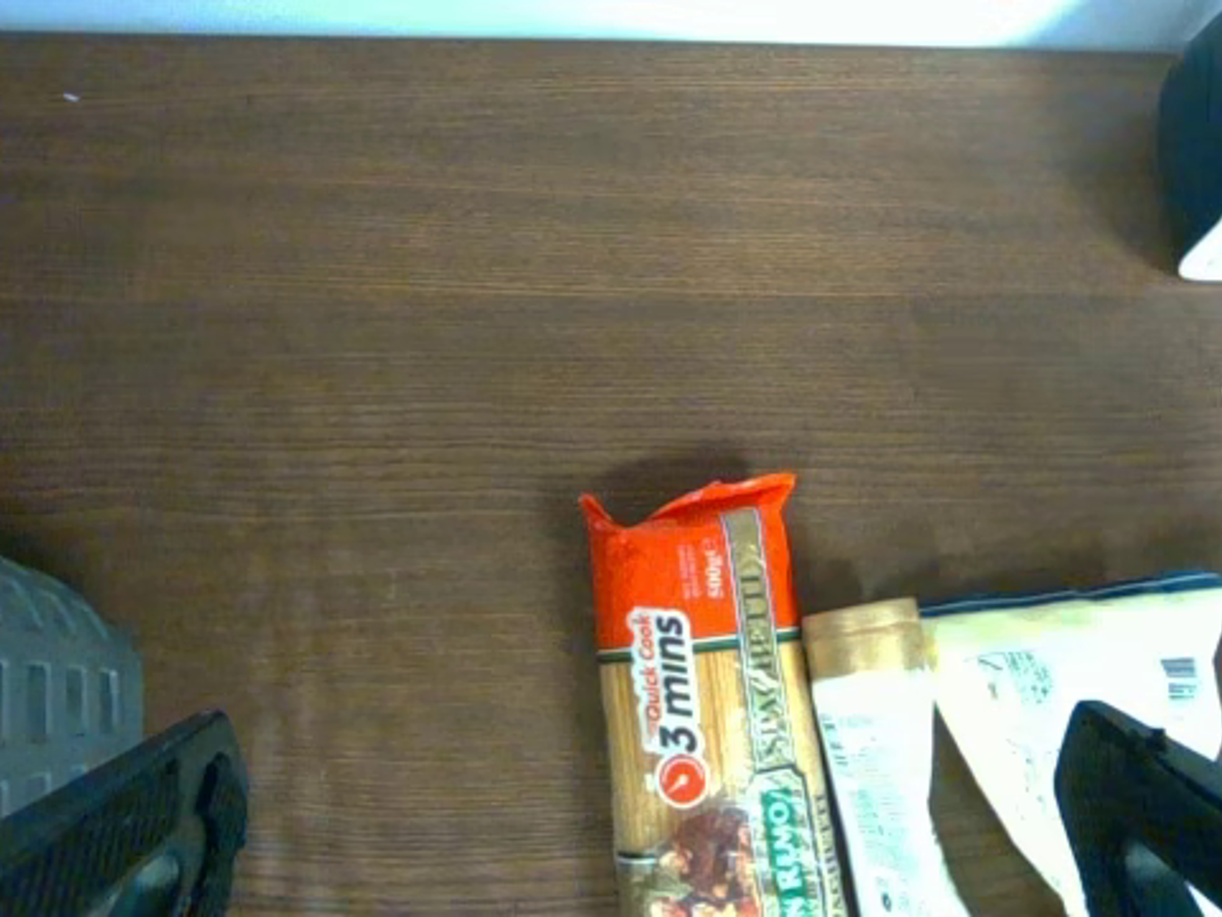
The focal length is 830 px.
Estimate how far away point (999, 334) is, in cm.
41.2
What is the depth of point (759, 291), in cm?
40.7
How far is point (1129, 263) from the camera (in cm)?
42.7
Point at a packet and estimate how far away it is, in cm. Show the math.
Pixel: (724, 829)
Edges: (606, 719), (805, 695)
Size in the image = sqrt((805 - 606)**2 + (719 - 695)**2) = 200 px
True size ~ 7.9 cm
Depth = focal length * true size / size in the image = 830 * 7.9 / 200 = 32.8 cm
